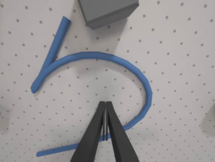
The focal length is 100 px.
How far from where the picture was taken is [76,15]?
3.26 inches

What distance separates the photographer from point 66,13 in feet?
0.270

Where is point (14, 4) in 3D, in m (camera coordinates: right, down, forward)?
(-0.076, -0.061, 0.080)

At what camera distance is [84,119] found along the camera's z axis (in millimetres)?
125

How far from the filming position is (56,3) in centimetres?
7.9

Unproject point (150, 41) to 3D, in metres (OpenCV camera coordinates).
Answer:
(0.039, -0.036, 0.090)

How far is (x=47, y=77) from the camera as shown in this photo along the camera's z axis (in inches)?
4.06

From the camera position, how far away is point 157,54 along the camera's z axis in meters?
0.095

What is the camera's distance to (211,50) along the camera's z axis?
9.4 centimetres

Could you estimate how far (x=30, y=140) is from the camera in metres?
0.139

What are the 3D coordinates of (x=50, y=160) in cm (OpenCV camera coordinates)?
(-9.0, 12.6, 15.6)

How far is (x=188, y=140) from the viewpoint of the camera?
140 millimetres
